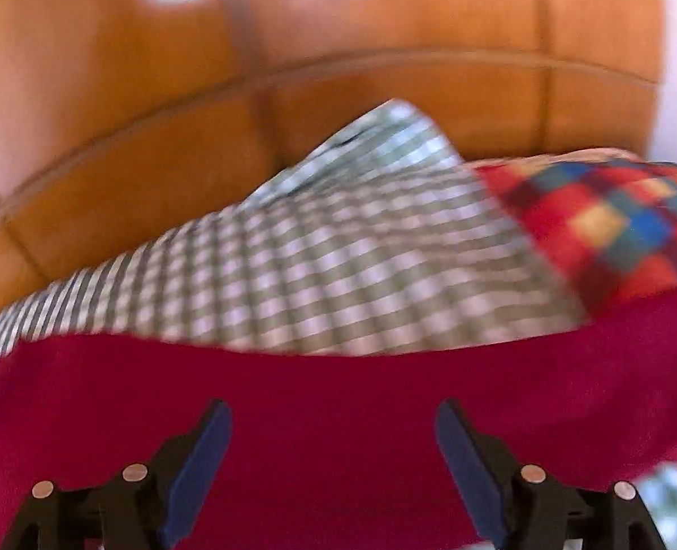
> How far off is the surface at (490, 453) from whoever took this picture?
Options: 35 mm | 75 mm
75 mm
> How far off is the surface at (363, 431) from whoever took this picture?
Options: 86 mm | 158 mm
158 mm
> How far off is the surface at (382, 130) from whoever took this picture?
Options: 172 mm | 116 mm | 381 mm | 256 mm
381 mm
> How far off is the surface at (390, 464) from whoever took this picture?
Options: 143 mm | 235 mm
143 mm
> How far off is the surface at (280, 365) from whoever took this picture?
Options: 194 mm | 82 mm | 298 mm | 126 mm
194 mm
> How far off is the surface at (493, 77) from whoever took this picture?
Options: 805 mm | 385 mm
385 mm
